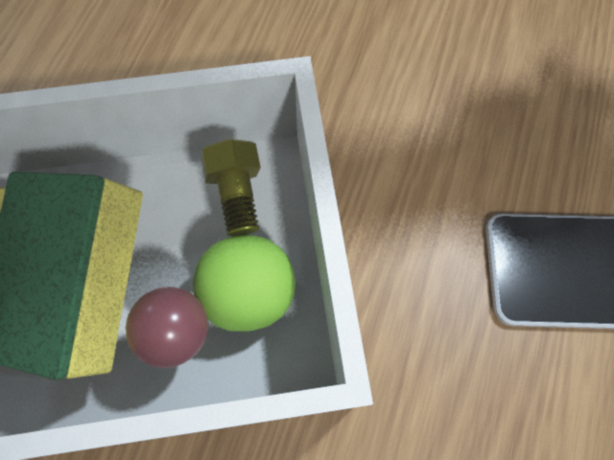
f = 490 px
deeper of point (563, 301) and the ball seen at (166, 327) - point (563, 301)
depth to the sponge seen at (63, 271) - 23.8 centimetres
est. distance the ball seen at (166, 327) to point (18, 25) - 31.1 centimetres
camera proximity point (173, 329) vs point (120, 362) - point (173, 329)
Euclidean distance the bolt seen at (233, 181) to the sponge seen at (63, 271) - 9.9 centimetres
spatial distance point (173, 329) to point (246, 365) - 7.5 centimetres
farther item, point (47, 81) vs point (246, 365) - point (47, 81)
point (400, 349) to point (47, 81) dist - 33.0 centimetres
